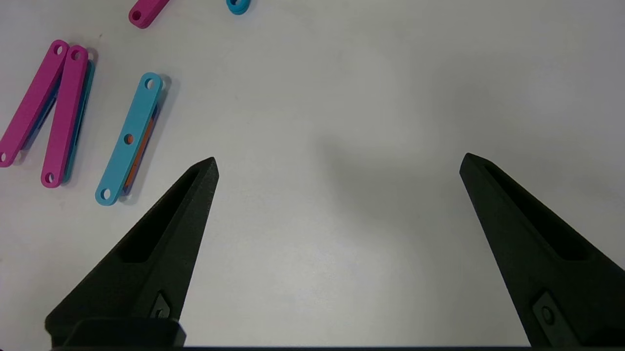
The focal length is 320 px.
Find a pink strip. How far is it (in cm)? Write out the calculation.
Position in the image: (74, 68)
Endpoints: (50, 187), (79, 46)
Apparent size = sqrt((79 - 50)**2 + (187 - 46)**2) = 144 px
Physical size ~ 12.8 cm
Depth = focal length * physical size / apparent size = 320 * 12.8 / 144 = 28.4 cm
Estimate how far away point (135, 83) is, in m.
0.281
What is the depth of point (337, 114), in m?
0.246
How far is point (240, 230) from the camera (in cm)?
25.3
